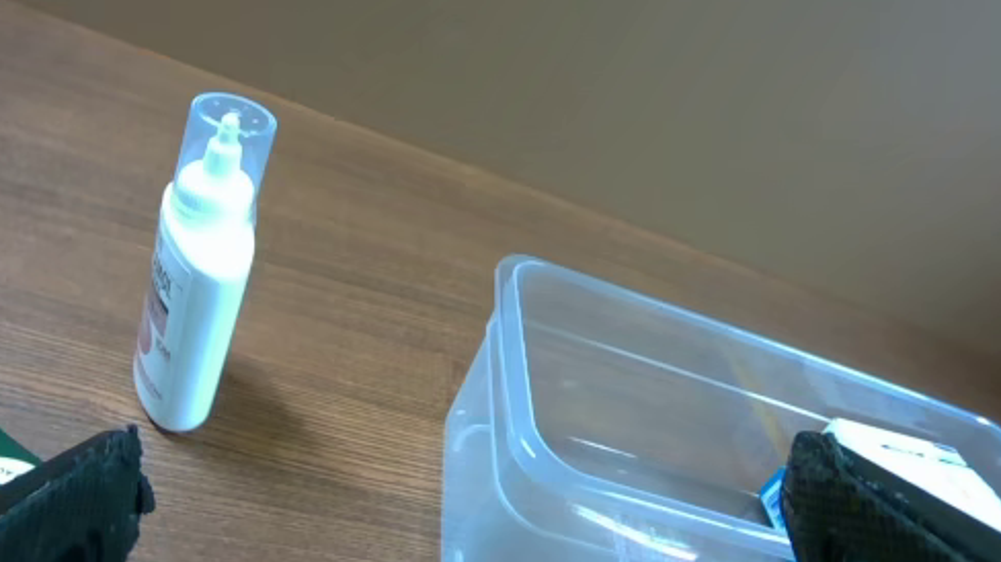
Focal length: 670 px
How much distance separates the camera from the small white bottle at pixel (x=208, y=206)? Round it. The camera is 0.24 m from the small white bottle at pixel (x=208, y=206).
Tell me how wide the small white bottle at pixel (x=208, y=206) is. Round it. Best guess: 0.03 m.
